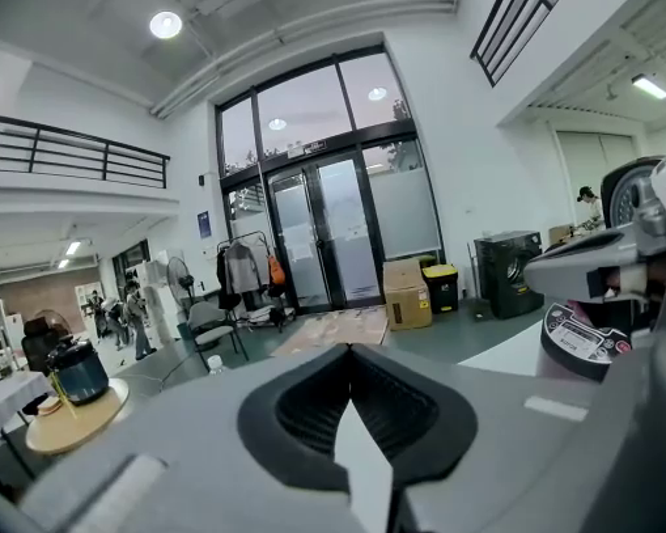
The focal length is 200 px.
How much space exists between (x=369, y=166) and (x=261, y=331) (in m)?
2.990

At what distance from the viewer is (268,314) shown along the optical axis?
2.987 m

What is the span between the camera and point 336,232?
9.777ft

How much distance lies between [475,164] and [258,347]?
378.0 cm

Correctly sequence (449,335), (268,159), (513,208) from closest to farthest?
(449,335) < (513,208) < (268,159)

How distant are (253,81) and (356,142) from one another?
8.029ft

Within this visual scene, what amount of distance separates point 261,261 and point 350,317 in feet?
5.562

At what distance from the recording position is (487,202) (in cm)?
214.2

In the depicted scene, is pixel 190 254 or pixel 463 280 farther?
pixel 190 254

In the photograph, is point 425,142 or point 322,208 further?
point 322,208

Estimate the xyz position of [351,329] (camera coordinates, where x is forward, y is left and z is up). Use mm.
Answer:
(2443, -225, -796)

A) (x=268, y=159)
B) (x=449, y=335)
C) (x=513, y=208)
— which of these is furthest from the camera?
(x=268, y=159)

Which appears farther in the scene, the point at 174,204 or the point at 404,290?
the point at 174,204

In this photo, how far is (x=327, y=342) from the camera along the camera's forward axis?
2255mm

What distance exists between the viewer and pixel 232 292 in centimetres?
283.0

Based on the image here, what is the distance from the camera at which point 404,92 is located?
2.231 m

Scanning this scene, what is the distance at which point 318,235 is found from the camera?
3037 mm

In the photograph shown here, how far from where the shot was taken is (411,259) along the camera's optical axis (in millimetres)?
2561

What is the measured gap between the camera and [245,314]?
130.37 inches

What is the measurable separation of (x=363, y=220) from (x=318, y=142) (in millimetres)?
1425

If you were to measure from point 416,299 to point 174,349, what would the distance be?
3688mm

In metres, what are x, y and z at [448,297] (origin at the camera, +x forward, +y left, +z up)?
(2.206, -1.409, -0.408)

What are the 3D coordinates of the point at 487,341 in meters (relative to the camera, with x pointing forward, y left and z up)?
(1.501, -1.423, -0.729)
